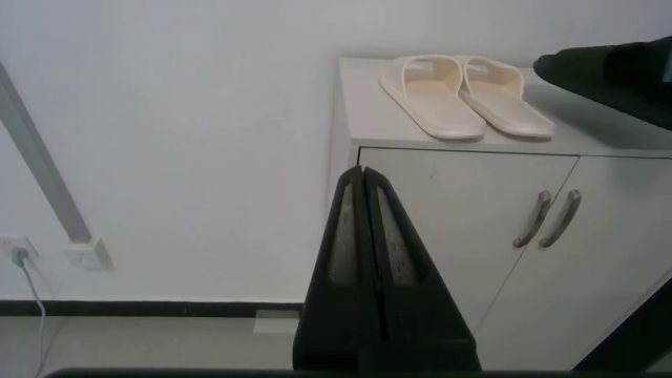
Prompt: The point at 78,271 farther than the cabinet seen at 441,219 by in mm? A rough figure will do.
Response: About 296 mm

